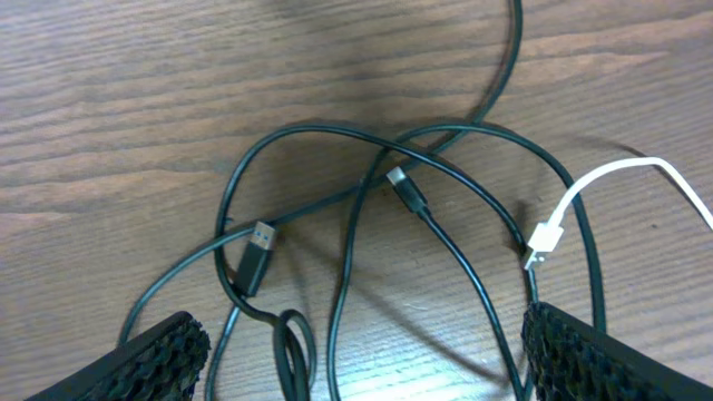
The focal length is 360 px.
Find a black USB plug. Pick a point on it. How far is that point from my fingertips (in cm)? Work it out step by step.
Where the fingertips would meet: pixel (356, 329), depth ≈ 9.5 cm
Black USB plug: pixel (259, 250), depth ≈ 19.0 cm
Forward = object depth - fingertip depth = 19.0 - 9.5 = 9.5 cm
Right of the fingertips ≈ -5.2 cm
Down from the fingertips ≈ -0.8 cm
Straight-line distance = sqrt(forward^2 + right^2 + down^2) = sqrt(9.5^2 + (-5.2)^2 + (-0.8)^2) = 10.9 cm
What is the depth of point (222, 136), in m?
0.215
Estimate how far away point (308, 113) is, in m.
0.216
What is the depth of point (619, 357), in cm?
6.3
